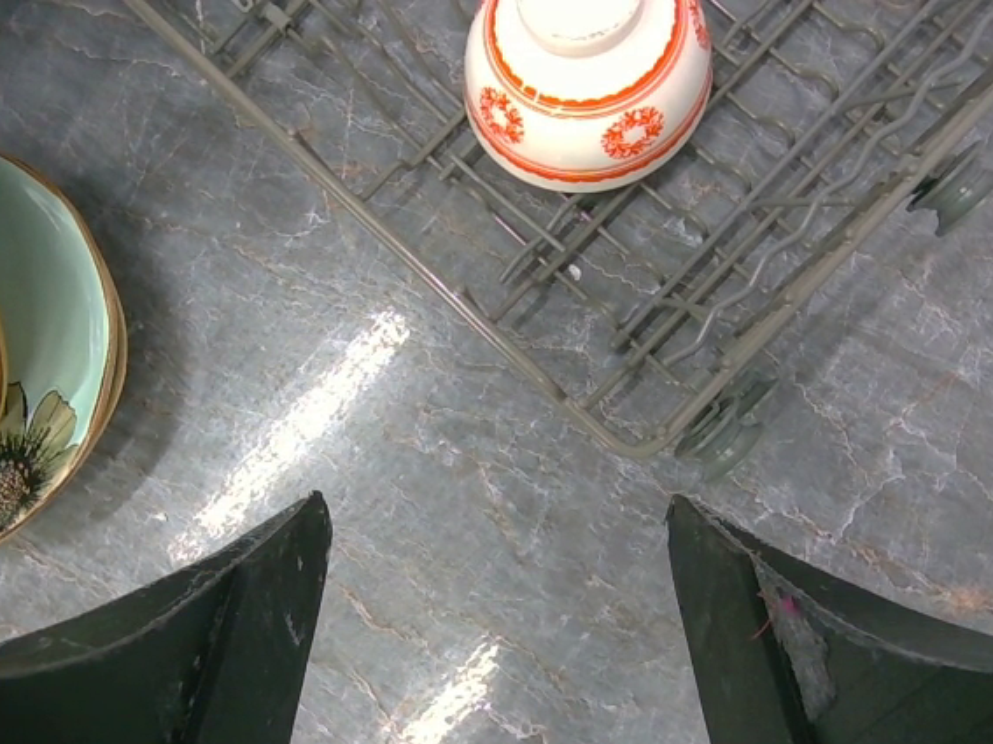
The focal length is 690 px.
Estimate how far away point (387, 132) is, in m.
0.336
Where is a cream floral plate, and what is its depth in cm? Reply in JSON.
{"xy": [37, 254], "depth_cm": 31.9}
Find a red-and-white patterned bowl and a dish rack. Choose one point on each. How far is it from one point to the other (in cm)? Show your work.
Red-and-white patterned bowl: at (585, 97), depth ≈ 27.2 cm
Dish rack: at (636, 298), depth ≈ 32.3 cm
Difference across the image ≈ 7.7 cm
Depth difference = 32.3 - 27.2 = 5.1 cm
Total distance = √(difference across the image² + depth difference²) = √(7.7² + 5.1²) = 9.2 cm
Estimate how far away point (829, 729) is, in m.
0.077
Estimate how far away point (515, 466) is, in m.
0.324
